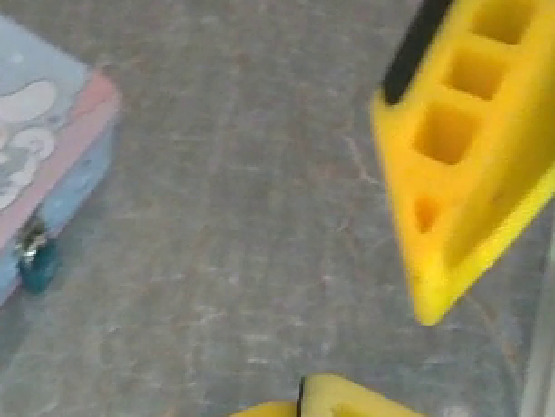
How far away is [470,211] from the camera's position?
0.12 m

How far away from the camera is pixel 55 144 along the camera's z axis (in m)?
0.36

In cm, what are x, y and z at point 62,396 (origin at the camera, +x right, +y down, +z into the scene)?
(-11.1, 9.6, 37.7)

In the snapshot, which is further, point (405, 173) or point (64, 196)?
point (64, 196)

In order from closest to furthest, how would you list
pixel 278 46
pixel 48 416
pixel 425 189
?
pixel 425 189
pixel 48 416
pixel 278 46

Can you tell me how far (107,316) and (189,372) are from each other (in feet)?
0.18

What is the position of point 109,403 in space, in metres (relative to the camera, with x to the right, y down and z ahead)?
(-0.087, 0.101, 0.381)

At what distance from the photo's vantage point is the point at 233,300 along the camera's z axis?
0.42 meters

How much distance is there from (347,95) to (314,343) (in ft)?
0.61

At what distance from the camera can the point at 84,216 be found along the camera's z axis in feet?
1.39

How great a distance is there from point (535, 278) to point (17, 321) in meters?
0.33

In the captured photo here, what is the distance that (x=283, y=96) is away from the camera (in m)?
0.50

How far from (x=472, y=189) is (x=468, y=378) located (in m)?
0.35

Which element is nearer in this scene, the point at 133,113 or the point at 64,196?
the point at 64,196

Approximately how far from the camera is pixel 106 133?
15.16 inches

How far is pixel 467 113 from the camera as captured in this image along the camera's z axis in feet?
0.41

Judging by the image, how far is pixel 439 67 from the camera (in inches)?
5.08

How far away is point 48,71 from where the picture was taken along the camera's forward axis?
0.37 metres

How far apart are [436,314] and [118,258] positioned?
1.030 feet

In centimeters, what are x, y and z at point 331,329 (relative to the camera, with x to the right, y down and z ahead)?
(3.2, 7.1, 43.0)

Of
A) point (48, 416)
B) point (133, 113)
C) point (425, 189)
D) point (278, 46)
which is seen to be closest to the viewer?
point (425, 189)

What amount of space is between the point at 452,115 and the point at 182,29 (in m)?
0.41

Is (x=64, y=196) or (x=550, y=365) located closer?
(x=64, y=196)
